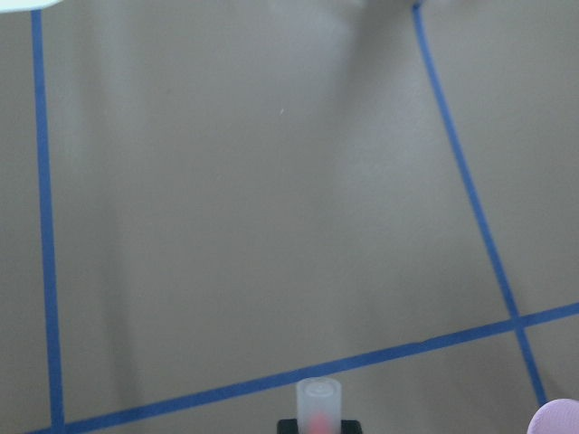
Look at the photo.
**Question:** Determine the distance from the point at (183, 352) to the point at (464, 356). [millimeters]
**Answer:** 248

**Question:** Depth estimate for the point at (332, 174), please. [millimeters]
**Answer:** 413

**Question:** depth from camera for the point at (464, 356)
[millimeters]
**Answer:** 376

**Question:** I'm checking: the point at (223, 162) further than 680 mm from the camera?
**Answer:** no

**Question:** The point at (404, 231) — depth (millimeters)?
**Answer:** 404

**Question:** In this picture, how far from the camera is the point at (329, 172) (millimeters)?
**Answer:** 413

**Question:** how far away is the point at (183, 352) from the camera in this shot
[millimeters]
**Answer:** 355

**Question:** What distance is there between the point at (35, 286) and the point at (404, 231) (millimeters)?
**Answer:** 334

